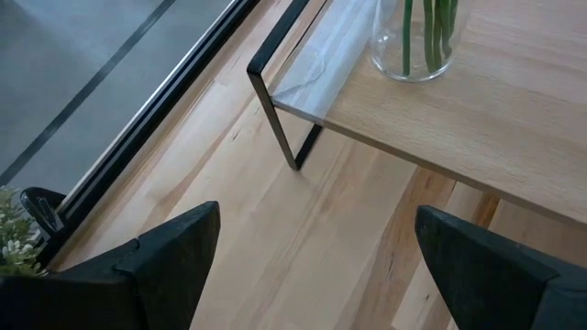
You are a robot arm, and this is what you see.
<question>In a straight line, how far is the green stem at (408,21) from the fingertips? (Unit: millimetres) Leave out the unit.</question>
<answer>146</answer>
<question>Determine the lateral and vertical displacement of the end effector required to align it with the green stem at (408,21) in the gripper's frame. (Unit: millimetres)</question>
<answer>60 to the right / 78 up</answer>
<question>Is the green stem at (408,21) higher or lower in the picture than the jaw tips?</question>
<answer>higher</answer>
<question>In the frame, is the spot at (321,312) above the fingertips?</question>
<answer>no</answer>
